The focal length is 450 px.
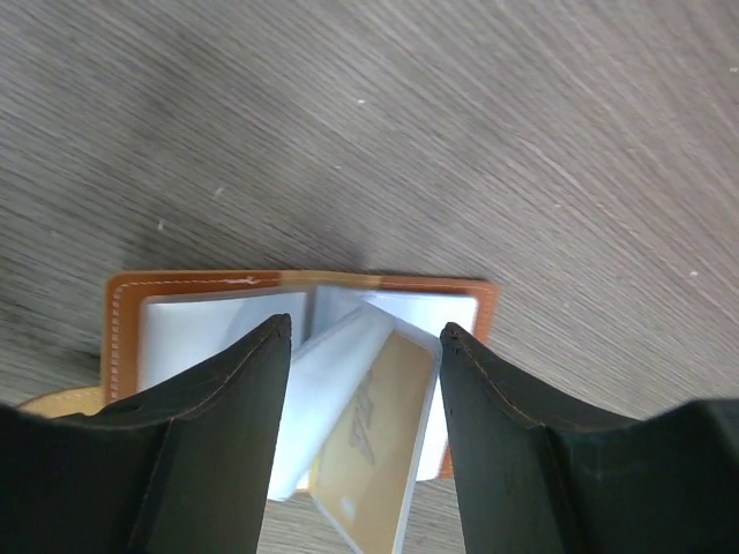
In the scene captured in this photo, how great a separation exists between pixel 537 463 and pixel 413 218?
135 mm

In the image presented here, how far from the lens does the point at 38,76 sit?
0.135 m

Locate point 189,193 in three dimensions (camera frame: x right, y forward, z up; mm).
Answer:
(-63, 158, 29)

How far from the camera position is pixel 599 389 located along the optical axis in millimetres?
257

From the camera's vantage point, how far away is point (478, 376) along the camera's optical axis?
3.83 inches

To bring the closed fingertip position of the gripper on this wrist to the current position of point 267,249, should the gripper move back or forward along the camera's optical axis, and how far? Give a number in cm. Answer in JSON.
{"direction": "forward", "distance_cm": 2.3}

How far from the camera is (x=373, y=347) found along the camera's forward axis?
155 millimetres

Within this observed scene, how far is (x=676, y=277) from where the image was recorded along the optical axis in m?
0.253

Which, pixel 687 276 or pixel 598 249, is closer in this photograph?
pixel 598 249

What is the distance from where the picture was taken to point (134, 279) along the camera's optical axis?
14.1cm

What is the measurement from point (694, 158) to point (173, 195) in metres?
0.251

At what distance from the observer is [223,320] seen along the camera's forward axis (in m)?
0.156

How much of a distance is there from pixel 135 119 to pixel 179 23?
0.034 metres

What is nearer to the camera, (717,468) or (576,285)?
(717,468)

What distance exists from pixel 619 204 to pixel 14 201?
0.251 m

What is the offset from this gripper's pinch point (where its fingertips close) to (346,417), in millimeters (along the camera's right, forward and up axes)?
(-6, 20, -35)

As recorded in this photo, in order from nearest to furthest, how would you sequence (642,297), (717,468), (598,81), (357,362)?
(717,468) < (357,362) < (598,81) < (642,297)

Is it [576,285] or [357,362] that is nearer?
[357,362]

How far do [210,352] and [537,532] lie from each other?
12.0 centimetres

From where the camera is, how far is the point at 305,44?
15.7cm

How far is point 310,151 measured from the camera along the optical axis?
16.7cm

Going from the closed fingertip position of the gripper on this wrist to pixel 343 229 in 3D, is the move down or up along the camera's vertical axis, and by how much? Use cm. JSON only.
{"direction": "up", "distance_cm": 3.7}

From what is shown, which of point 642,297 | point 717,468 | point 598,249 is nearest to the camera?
point 717,468

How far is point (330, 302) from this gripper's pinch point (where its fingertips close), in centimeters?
2.5

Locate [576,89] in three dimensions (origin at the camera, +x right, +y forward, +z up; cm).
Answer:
(9.1, 19.8, 8.3)

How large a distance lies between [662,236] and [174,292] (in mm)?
241

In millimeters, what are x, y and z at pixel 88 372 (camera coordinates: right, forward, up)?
(-103, 162, -35)
